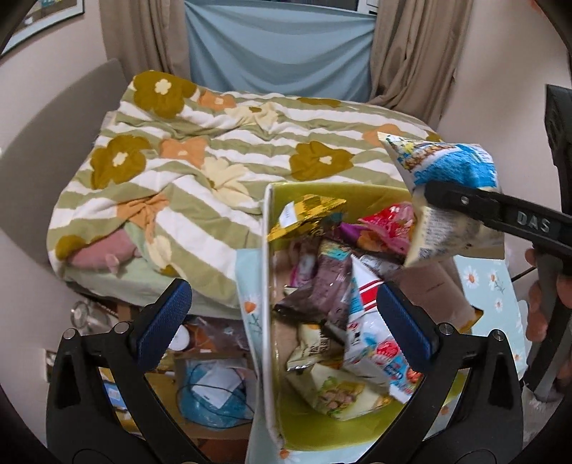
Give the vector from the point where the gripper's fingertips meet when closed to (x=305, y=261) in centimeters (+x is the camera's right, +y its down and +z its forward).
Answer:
(2.9, 2.3, 16.7)

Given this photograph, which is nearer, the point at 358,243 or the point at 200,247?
the point at 358,243

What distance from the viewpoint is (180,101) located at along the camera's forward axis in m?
0.745

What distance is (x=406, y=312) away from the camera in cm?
8.0

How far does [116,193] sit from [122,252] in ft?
0.577

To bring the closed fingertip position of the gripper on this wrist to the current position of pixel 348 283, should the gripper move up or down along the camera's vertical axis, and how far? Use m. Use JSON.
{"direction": "down", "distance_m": 0.030}

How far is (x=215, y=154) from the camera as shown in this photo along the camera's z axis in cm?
76.1

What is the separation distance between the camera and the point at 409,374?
128 mm

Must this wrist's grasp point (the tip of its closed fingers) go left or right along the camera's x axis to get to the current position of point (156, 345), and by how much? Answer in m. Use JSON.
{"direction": "left", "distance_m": 0.052}

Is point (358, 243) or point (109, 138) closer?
point (358, 243)

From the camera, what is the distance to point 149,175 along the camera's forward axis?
591 millimetres

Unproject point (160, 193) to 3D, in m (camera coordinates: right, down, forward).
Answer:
(-0.378, -0.077, 0.595)

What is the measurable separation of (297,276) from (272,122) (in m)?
0.763

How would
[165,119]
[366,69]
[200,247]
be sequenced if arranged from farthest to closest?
[366,69] > [165,119] > [200,247]

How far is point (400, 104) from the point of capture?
3.733 ft

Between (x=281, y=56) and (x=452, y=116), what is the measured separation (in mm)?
1175

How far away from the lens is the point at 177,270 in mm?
484

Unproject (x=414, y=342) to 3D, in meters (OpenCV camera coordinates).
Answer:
(0.053, 0.050, 0.068)

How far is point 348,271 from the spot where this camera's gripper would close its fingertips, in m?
0.110

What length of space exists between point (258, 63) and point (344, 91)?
60.9 centimetres

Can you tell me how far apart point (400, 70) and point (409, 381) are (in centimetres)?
135.0

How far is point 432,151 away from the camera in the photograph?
0.437 ft

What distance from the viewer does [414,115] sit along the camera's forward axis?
47.44 inches

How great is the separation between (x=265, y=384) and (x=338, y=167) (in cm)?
71.9

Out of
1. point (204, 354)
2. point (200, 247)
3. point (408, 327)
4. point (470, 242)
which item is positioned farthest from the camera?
point (204, 354)

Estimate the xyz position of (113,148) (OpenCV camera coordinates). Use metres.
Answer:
(-0.672, -0.279, 0.642)
